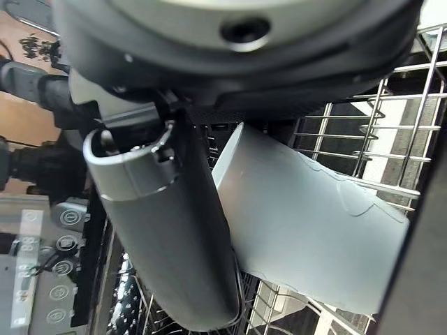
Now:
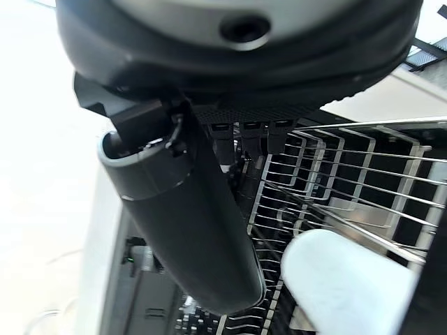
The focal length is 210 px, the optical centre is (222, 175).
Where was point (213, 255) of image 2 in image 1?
on the gripper
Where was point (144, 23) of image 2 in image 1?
on the gripper
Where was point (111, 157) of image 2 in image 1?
on the gripper
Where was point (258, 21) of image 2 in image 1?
on the gripper
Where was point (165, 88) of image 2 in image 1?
on the gripper
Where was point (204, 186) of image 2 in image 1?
on the gripper
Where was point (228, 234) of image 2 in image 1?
on the gripper
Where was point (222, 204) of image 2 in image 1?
on the gripper
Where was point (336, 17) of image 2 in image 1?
on the gripper
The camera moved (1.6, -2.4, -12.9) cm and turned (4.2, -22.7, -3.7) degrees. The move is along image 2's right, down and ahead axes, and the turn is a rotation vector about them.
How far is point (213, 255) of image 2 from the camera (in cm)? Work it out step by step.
In image 1: it moves with the camera, so can't triangulate
Estimated depth ≈ 7.9 cm
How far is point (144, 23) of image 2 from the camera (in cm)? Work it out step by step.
In image 1: it moves with the camera, so can't triangulate
Estimated depth ≈ 4.0 cm
